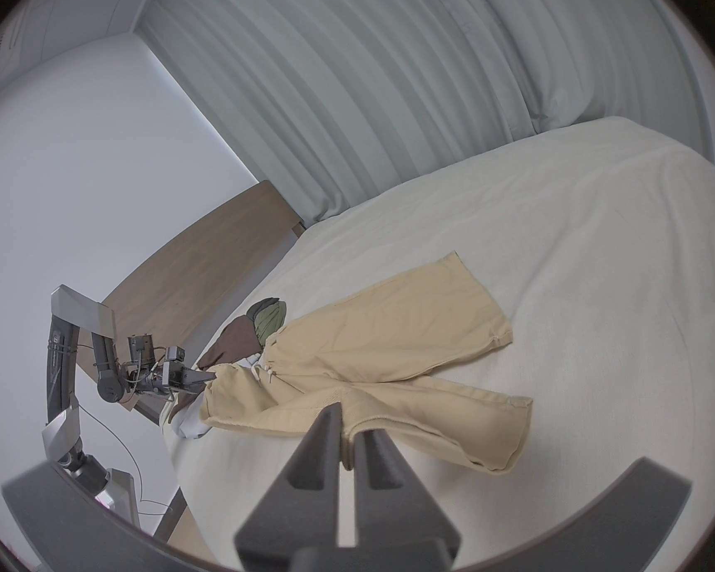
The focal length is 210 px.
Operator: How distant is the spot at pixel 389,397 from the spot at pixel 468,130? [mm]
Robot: 1184 millimeters
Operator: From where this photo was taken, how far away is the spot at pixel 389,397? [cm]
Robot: 20.8 centimeters
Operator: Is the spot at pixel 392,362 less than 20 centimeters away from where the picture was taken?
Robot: nope
